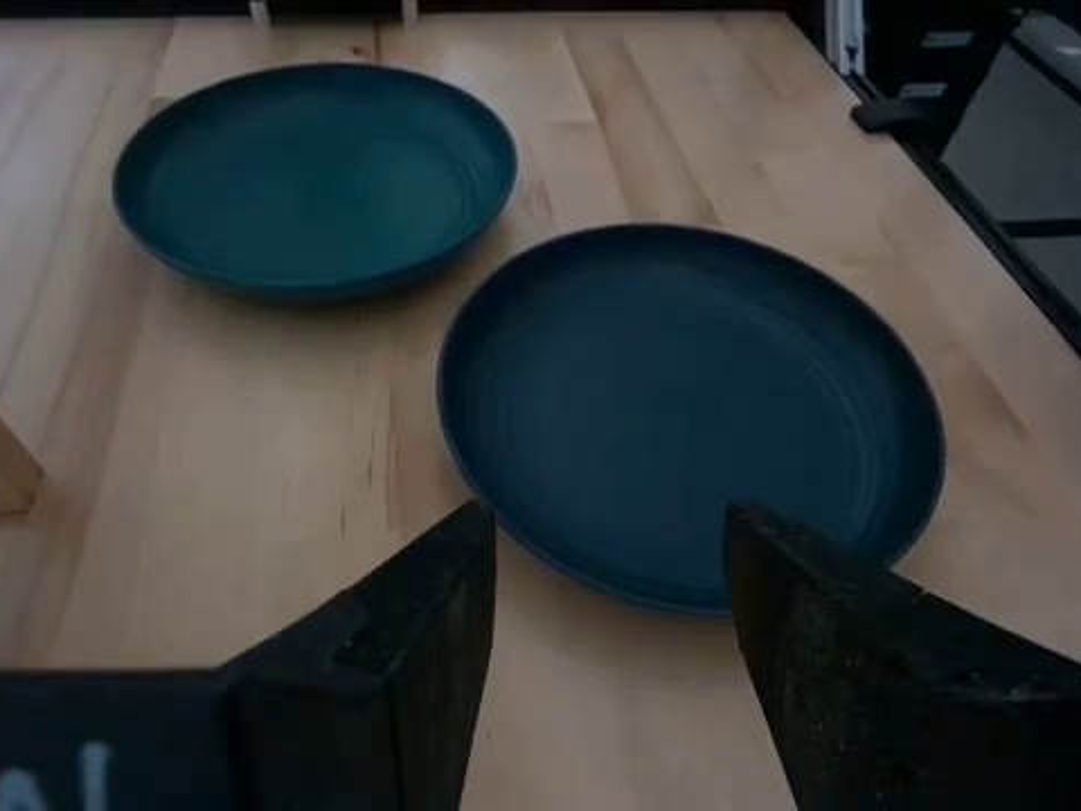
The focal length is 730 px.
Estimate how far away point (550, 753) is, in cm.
22.8
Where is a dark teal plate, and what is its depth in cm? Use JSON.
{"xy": [314, 181], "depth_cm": 39.5}
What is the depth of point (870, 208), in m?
0.430
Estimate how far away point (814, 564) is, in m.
0.082
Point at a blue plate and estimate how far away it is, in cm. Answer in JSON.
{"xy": [674, 381], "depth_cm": 31.8}
